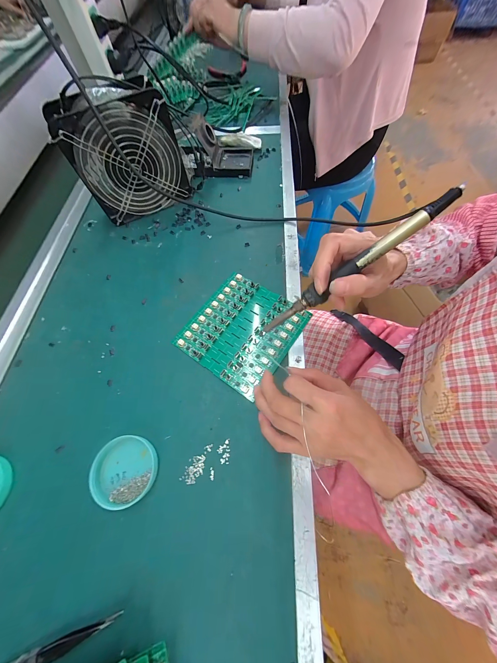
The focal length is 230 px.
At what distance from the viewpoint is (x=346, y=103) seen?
2.305 feet

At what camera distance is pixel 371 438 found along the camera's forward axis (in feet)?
0.725

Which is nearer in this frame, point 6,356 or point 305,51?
point 6,356

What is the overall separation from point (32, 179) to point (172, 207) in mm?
307

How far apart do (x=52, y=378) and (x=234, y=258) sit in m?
0.299

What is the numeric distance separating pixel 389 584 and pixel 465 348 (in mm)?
1005

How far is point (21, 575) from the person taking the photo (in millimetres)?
215

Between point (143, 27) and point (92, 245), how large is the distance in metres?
0.950

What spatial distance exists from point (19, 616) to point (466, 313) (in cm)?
51.2

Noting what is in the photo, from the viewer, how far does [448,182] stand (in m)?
1.589

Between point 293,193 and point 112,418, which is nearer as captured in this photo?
point 112,418

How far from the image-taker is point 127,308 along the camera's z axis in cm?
33.5

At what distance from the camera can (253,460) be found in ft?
0.805

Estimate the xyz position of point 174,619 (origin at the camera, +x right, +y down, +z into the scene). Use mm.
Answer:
(-65, 251, 200)

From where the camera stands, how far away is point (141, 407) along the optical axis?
27.6 cm

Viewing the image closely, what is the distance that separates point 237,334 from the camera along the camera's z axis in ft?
1.001

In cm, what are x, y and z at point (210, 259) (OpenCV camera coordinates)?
(-6.1, -11.4, 36.5)

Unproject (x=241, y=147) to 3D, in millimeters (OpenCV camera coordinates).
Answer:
(-13, -372, 463)

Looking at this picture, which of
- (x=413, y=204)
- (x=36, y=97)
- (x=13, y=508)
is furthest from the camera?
(x=413, y=204)

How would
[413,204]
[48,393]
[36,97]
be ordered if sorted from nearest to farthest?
[48,393] → [36,97] → [413,204]

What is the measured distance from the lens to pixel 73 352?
310 mm

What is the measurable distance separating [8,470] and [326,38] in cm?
86.6

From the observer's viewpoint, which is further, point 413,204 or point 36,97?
point 413,204
